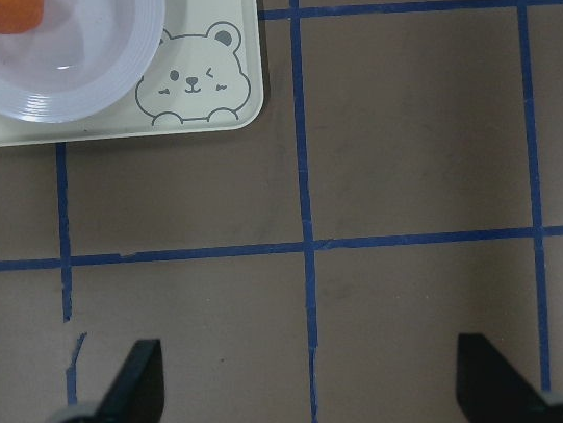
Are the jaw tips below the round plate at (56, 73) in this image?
yes

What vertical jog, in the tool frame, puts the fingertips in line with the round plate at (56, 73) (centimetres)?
up by 12.1

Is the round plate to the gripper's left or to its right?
left

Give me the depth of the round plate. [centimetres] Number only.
48.5

